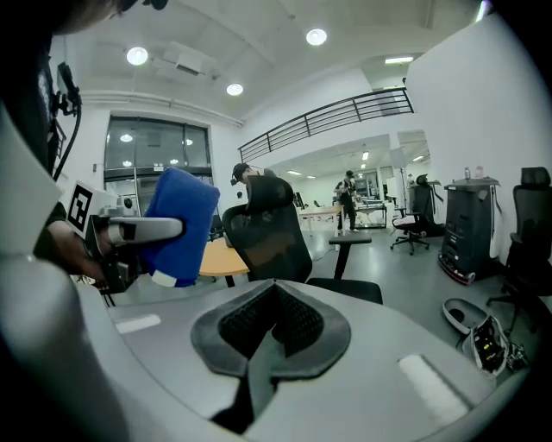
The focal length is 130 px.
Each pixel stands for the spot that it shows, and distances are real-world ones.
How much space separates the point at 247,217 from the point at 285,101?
5.308 m

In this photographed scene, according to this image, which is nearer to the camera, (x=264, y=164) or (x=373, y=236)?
(x=373, y=236)

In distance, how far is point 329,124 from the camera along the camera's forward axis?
3.238 metres

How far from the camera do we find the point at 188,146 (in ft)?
12.879

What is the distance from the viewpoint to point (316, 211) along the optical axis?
8.459 feet

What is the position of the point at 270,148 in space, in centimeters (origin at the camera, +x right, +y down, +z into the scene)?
(-21.2, -244.3, 449.7)

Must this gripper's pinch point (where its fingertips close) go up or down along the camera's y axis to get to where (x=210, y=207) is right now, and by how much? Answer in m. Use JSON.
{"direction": "up", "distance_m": 0.064}

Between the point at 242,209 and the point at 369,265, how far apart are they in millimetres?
2002

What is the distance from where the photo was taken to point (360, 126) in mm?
2725

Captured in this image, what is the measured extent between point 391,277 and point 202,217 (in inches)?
78.68

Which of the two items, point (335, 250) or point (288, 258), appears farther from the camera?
point (335, 250)

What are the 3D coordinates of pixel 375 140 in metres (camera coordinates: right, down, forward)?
(2.781, -2.104, 2.836)

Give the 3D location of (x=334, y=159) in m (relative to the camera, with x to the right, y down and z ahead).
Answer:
(2.302, -2.230, 4.713)

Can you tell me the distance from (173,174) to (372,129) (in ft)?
13.735

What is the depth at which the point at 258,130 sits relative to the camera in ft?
15.376

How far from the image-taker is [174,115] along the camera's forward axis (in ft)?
10.073

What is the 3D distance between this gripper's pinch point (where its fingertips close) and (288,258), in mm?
593

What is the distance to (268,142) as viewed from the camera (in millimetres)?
4473

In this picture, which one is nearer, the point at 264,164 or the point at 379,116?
the point at 379,116

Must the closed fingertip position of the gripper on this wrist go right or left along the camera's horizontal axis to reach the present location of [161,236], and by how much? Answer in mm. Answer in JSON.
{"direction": "left", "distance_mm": 132}

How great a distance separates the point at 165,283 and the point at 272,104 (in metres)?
5.927

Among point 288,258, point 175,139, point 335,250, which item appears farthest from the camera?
point 175,139

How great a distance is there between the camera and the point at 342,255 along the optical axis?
73.8 centimetres

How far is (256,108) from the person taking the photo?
4.493 m

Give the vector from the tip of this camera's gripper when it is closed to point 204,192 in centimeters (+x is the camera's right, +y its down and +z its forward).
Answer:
(-8.9, -8.4, 5.5)

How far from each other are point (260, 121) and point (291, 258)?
5654 mm

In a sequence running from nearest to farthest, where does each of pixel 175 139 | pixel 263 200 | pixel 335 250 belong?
pixel 263 200 → pixel 335 250 → pixel 175 139
